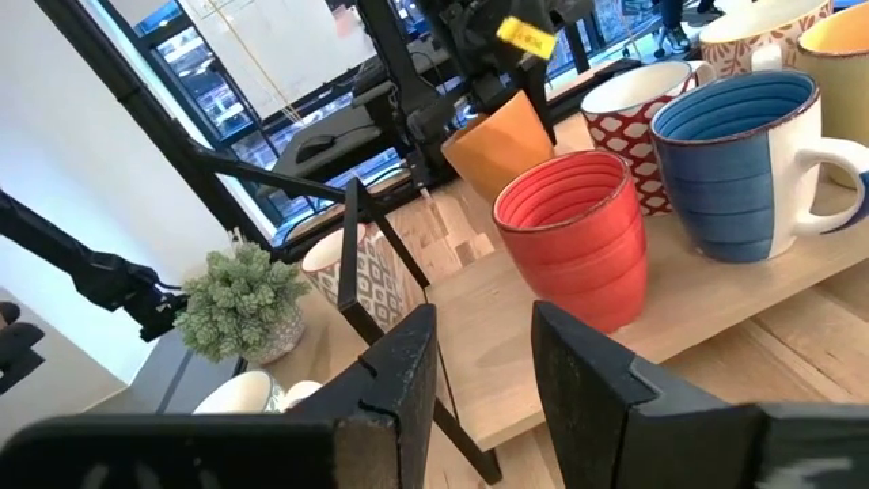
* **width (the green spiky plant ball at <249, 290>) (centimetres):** 13
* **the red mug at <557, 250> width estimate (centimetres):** 8
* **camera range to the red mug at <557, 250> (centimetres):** 25
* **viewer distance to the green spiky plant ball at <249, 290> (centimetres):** 50
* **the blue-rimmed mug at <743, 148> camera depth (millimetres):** 236
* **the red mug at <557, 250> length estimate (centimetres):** 12
